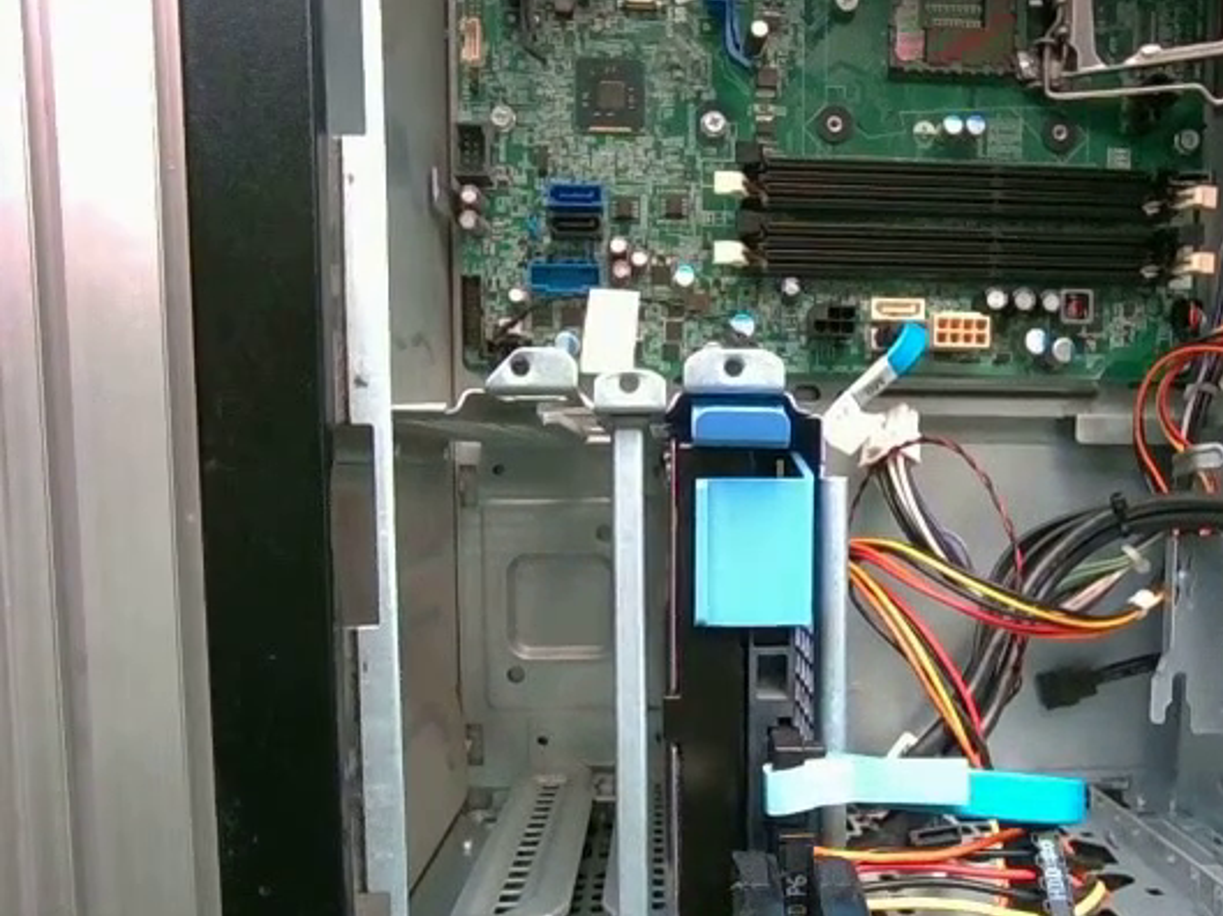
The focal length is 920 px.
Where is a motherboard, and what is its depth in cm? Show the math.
Pixel: (810, 163)
Edges: (454, 180), (1182, 180)
Size in the image = 1182 - 454 = 728 px
Actual size ≈ 23.1 cm
Distance = focal length · actual size / size in the image = 920 · 23.1 / 728 = 29.2 cm
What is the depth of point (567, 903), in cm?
21.4
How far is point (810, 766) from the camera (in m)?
0.154
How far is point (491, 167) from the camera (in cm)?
28.2
